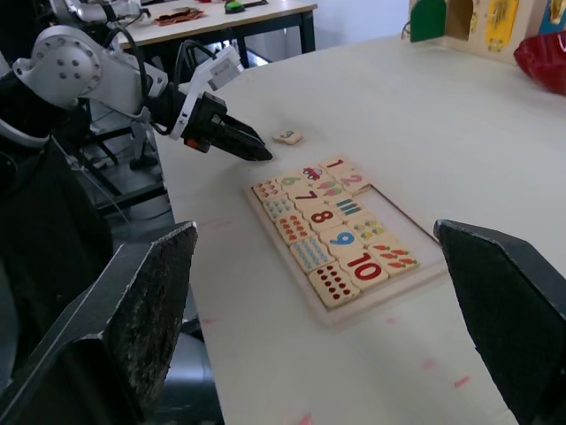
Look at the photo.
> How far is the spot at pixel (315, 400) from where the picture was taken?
8.1 inches
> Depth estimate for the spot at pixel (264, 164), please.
16.9 inches
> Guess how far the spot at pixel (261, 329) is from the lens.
9.8 inches
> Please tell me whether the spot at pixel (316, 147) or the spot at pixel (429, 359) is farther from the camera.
the spot at pixel (316, 147)
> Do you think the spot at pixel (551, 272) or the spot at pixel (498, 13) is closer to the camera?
the spot at pixel (551, 272)
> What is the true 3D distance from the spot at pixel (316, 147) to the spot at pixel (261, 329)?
10.3 inches
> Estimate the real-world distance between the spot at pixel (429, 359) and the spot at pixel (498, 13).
24.0 inches
